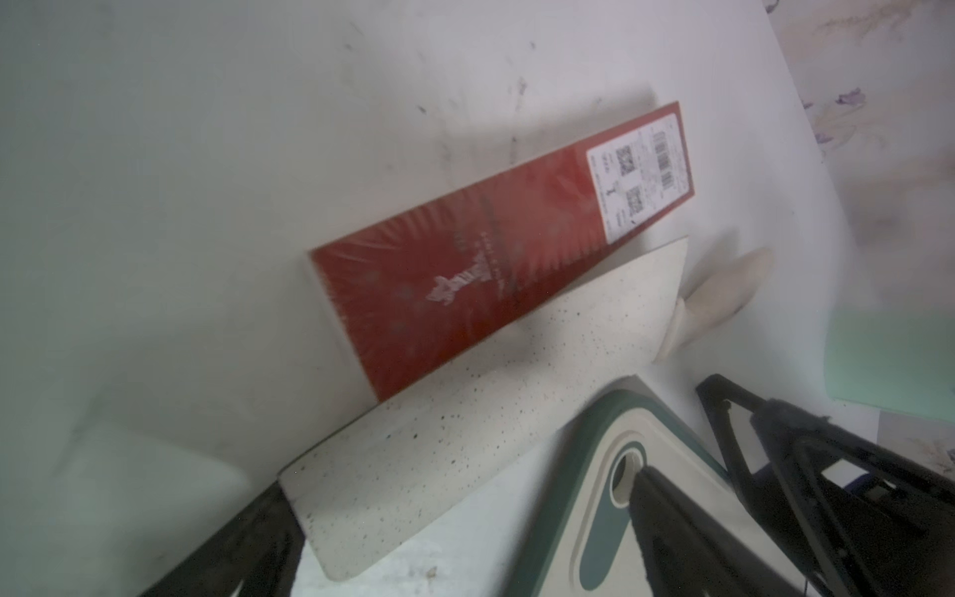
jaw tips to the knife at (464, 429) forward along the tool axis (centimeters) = 2
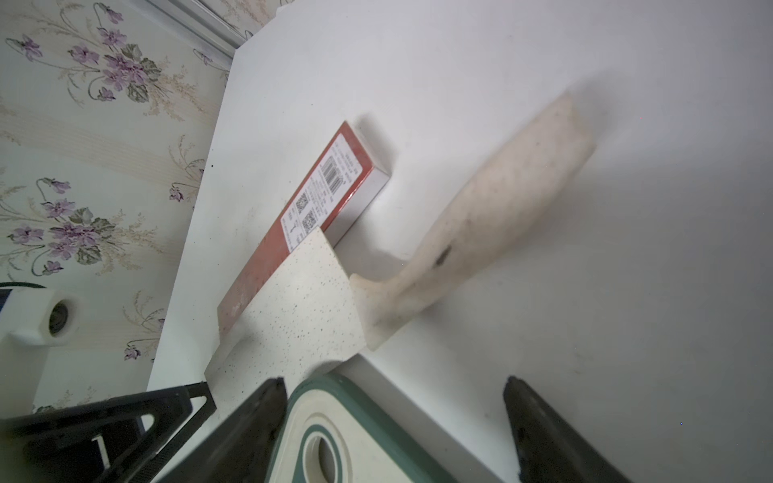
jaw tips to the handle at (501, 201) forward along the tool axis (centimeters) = 4
